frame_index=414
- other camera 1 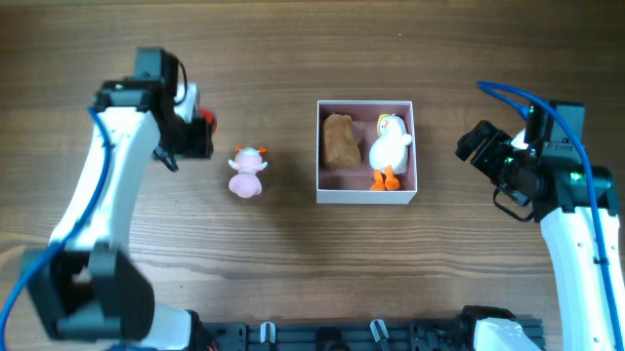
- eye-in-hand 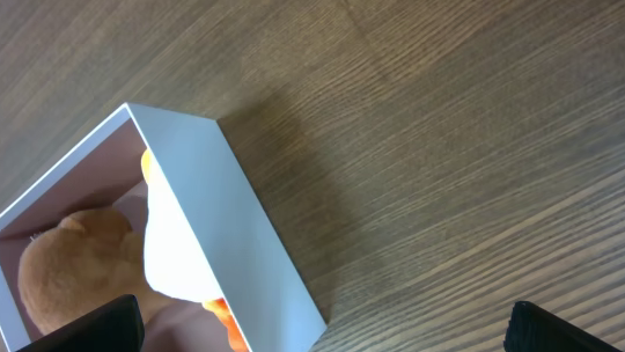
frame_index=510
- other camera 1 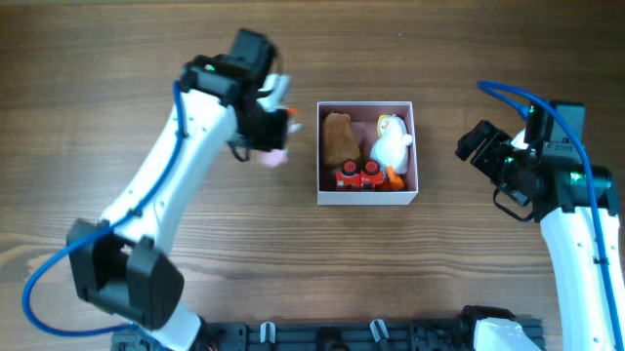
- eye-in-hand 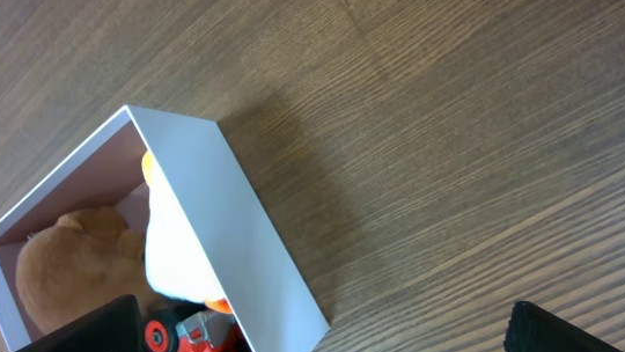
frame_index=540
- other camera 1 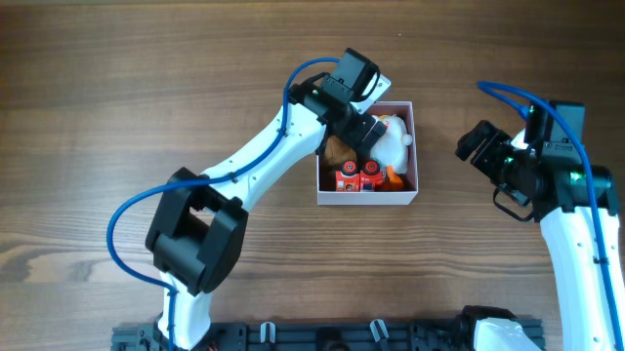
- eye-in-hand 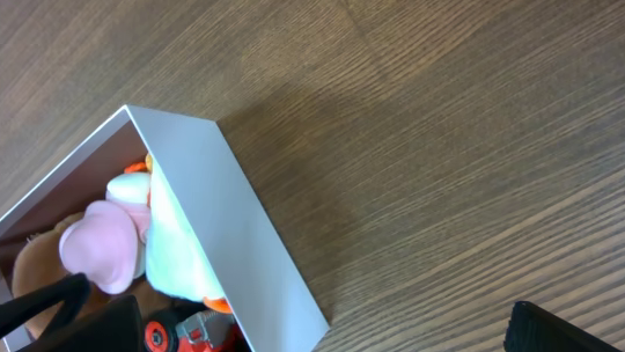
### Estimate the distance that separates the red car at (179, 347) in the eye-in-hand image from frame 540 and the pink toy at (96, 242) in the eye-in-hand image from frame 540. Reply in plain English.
Approximately 96 millimeters.

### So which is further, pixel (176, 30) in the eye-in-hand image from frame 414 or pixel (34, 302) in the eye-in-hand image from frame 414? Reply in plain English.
Pixel (176, 30) in the eye-in-hand image from frame 414.

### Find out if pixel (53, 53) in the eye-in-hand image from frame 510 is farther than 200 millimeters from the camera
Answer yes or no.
yes

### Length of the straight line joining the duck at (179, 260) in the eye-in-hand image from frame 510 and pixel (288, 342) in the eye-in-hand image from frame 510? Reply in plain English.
Around 89 millimeters, point to point.

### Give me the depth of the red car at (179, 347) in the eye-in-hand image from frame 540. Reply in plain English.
252 millimeters or so.

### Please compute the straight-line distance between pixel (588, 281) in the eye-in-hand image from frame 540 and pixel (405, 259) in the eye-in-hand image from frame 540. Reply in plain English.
That's roughly 113 millimeters.

